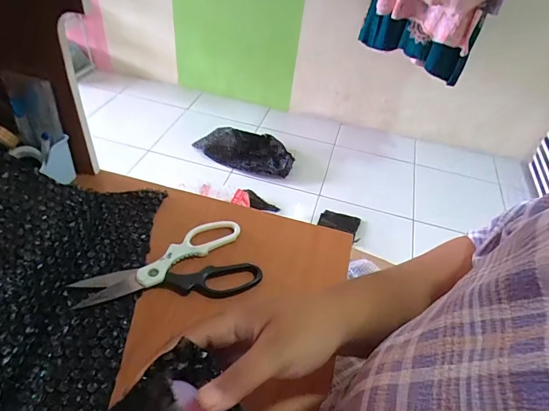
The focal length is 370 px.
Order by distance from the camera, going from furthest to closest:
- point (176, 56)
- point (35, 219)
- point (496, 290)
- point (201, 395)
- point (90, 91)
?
point (176, 56), point (90, 91), point (35, 219), point (201, 395), point (496, 290)

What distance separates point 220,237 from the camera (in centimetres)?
46.9

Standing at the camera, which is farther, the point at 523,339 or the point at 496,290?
the point at 496,290

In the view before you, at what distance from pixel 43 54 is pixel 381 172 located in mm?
1588

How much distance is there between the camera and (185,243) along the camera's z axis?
446 millimetres

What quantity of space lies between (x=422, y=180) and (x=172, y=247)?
1544 millimetres

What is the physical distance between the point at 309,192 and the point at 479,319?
4.681 feet

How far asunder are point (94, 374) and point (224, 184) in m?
1.32

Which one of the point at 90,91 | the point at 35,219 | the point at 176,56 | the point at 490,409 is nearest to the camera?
the point at 490,409

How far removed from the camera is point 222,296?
0.41 m

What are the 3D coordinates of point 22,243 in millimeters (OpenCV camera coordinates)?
(-274, 41, 408)

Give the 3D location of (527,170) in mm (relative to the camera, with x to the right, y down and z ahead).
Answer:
(1299, -181, 1923)

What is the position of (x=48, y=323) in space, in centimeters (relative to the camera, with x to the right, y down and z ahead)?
(-22.1, 11.5, 36.5)

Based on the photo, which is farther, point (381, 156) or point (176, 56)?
point (176, 56)

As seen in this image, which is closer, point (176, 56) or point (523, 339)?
point (523, 339)

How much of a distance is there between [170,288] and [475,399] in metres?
0.31

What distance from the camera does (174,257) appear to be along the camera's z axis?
0.43 m

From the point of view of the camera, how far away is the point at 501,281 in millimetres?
201

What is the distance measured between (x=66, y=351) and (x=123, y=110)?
189.2 centimetres

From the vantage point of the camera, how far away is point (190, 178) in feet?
5.50

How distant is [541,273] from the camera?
0.612 ft

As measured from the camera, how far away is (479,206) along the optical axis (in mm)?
1709

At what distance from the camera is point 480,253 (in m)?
0.32
